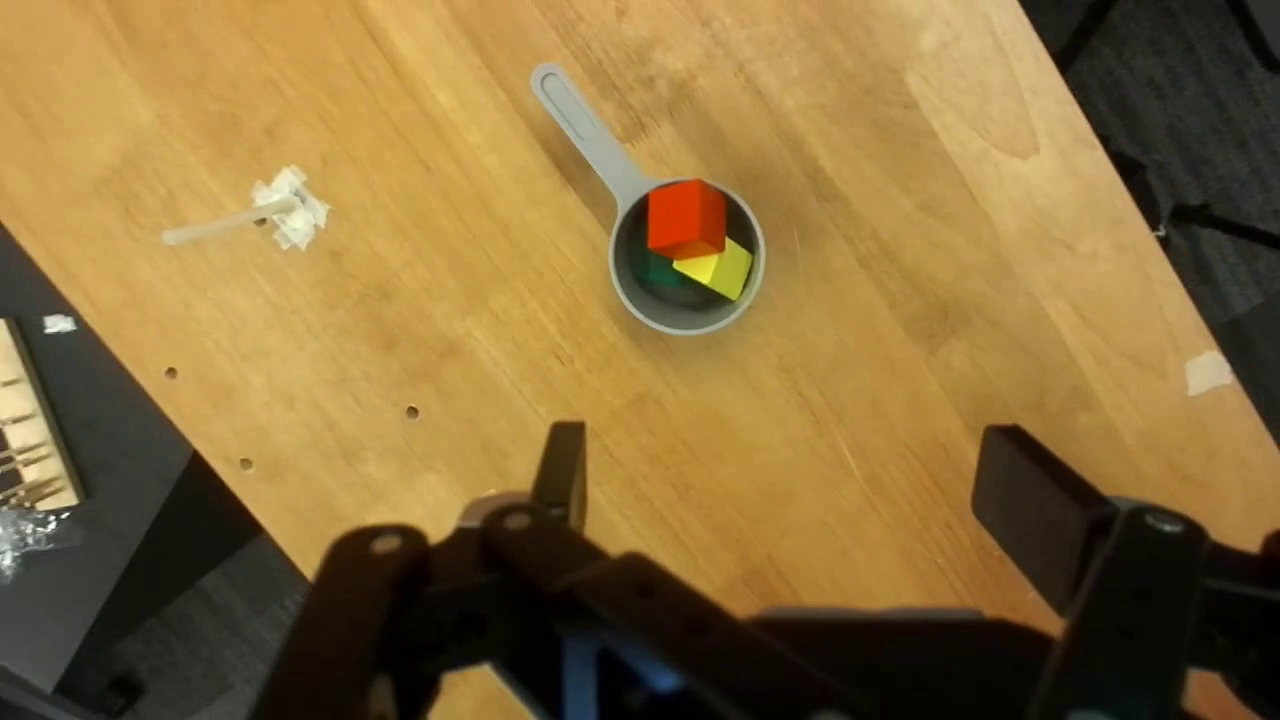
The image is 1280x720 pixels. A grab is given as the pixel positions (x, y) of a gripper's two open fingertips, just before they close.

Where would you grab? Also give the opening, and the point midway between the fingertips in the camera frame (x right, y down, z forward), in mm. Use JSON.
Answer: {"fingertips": [[598, 235], [746, 176]], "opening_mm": 85, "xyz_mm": [15, -85, 395]}

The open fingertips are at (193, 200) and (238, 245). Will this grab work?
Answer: Yes

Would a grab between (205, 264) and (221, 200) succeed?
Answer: Yes

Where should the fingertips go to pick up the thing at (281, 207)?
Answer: [[196, 204], [236, 237]]

